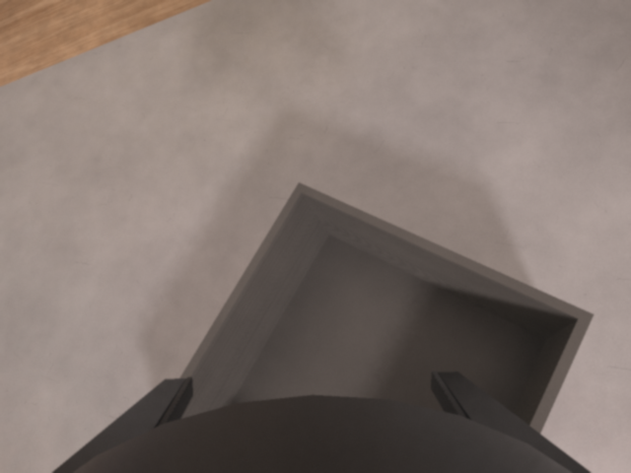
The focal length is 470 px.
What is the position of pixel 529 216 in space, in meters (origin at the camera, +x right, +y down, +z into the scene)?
(0.124, -0.012, 0.270)

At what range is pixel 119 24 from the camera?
1.788 metres

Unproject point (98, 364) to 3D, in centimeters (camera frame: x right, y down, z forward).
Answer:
(-14.4, 8.4, 30.8)

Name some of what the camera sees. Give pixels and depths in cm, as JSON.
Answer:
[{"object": "bin", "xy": [379, 319], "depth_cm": 26.9}]

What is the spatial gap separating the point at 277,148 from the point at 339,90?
0.061 meters

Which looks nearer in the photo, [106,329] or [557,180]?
[557,180]

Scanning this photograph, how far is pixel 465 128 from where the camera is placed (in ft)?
0.979

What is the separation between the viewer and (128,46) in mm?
404

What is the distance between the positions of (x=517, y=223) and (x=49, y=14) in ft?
7.340

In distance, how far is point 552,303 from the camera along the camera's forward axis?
190 millimetres

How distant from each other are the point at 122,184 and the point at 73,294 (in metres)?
0.087

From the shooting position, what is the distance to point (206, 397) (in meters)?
0.242

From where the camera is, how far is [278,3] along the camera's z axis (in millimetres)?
376

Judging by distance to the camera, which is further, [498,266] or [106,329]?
[106,329]

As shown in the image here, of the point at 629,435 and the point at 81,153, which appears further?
the point at 81,153

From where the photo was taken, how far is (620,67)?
0.286 metres

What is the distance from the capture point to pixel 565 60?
0.297 meters

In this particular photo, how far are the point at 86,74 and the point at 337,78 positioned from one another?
0.747 ft
